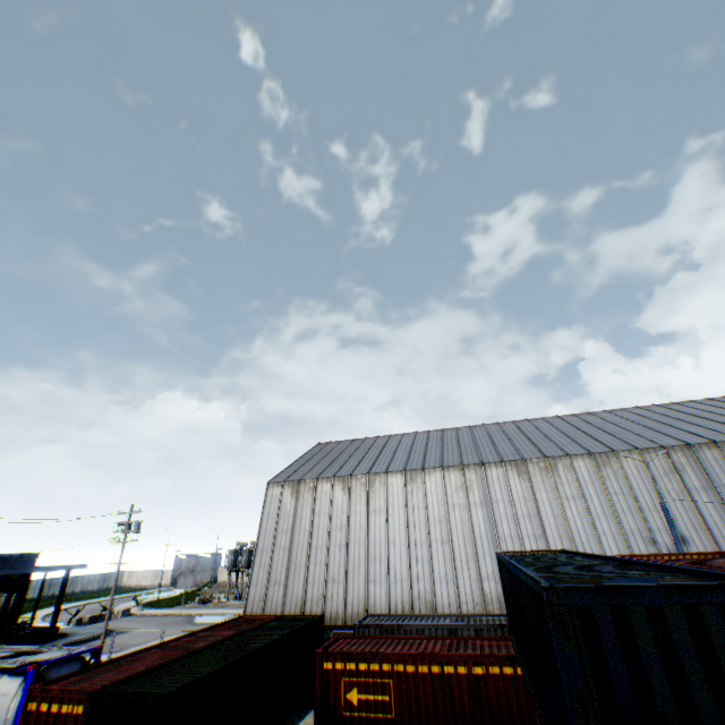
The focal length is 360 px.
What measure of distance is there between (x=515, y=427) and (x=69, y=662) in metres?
34.3

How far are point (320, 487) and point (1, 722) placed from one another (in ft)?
61.6

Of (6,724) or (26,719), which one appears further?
(6,724)

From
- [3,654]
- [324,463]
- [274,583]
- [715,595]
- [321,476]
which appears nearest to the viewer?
[715,595]

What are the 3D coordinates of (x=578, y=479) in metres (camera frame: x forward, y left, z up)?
(24.20, -14.41, -7.83)

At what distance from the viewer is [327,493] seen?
28453 mm

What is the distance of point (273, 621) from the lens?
20.0 meters

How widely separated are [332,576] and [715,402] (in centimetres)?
3620

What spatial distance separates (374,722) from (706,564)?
1183 centimetres

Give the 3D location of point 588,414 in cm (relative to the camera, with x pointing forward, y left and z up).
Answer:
(3581, -2233, -509)

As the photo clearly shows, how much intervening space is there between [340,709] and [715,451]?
86.1ft

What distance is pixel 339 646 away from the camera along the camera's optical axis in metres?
14.6

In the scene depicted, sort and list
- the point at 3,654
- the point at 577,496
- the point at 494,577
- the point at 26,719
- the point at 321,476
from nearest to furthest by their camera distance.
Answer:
the point at 26,719, the point at 3,654, the point at 494,577, the point at 577,496, the point at 321,476

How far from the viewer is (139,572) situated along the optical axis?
7775cm

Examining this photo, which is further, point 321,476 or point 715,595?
point 321,476

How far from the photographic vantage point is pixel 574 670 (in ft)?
13.5

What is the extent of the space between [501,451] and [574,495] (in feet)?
19.6

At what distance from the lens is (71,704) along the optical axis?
35.9 feet

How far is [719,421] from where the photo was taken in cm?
2673

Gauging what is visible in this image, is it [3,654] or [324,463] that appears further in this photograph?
[324,463]

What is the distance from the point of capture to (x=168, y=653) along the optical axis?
48.5 ft

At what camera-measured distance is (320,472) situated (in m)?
30.8

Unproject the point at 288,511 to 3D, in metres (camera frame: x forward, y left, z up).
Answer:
(28.42, 5.82, -11.68)
